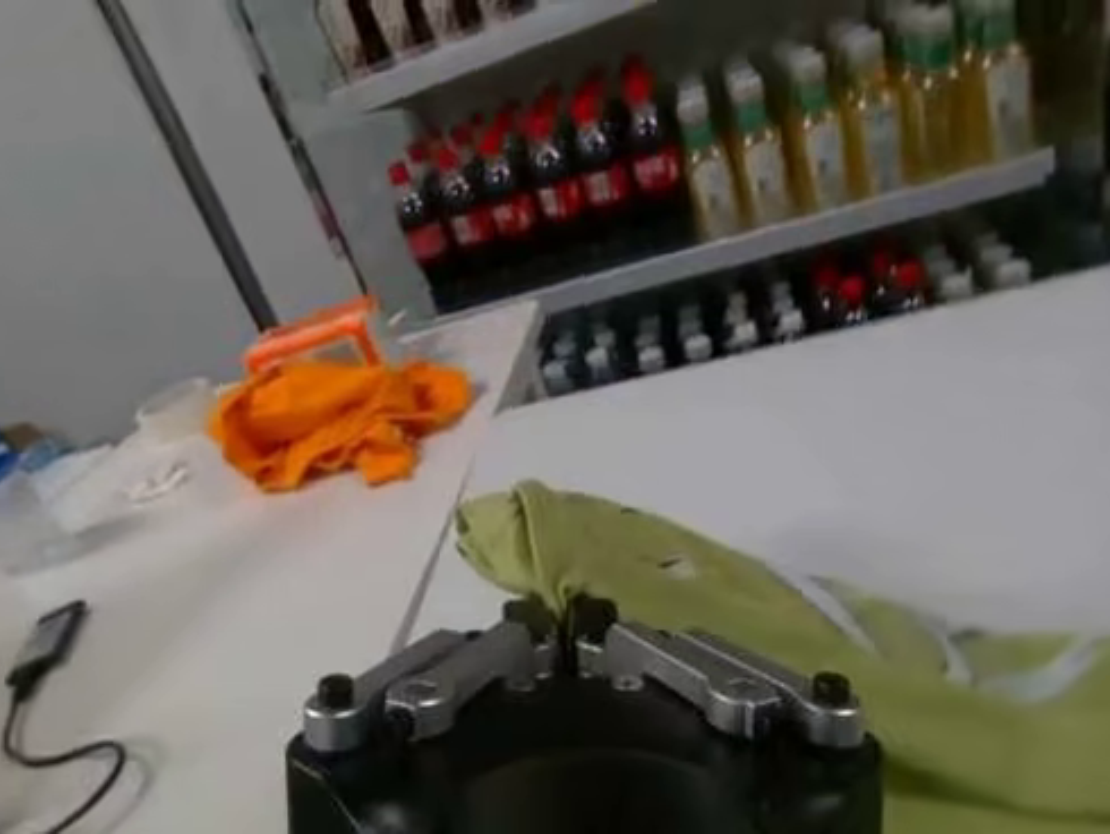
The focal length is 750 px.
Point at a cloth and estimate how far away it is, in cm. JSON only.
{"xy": [318, 418], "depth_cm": 71.0}
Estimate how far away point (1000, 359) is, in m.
0.48
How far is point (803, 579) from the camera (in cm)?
38.3
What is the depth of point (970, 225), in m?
1.16
